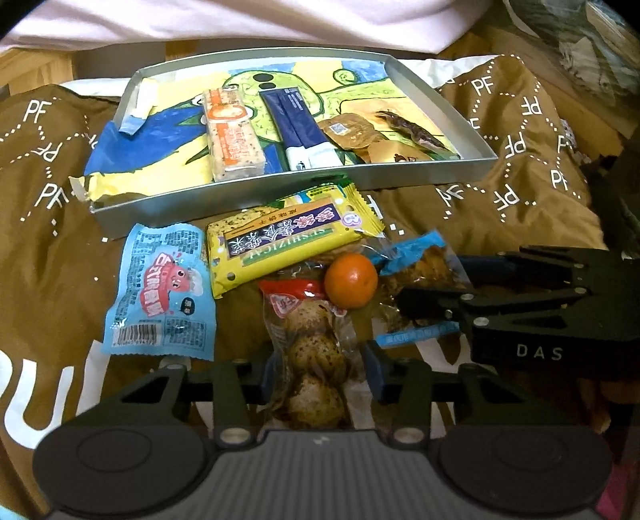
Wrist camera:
Input: Which is at less depth: the point at (x=441, y=353) or the orange-labelled cracker bar seen at (x=232, y=135)?
1. the orange-labelled cracker bar seen at (x=232, y=135)
2. the point at (x=441, y=353)
Output: 2
Input: Which is closer to the camera if you compare the navy stick pack seen at (x=302, y=128) and the yellow cracker pack seen at (x=288, y=239)?
1. the navy stick pack
2. the yellow cracker pack
Output: 2
Input: What depth does the camera see the little orange seen at (x=351, y=281) at?
1. 10.2 cm
2. 16.7 cm
Output: 2
Input: In this picture, how far from the camera is the light blue sachet seen at (x=159, y=296)?
1. 28.0 cm
2. 14.8 cm
Output: 2
Input: Need depth of the point at (x=319, y=37) from the camera.
1. 31.8 cm
2. 14.9 cm
Output: 1
Input: Measure the straight-line distance from the point at (x=300, y=133) to the yellow cracker pack seen at (x=288, y=239).
1. 12.7 cm
2. 22.9 cm
Output: 1
Input: Estimate the distance from the camera to the point at (x=489, y=128).
1. 57.3 cm
2. 28.9 cm
Output: 2
Input: How much is the distance from the orange-labelled cracker bar seen at (x=232, y=135) to the little orange seen at (x=351, y=281)?
1. 14.4 cm
2. 7.4 cm
Output: 1
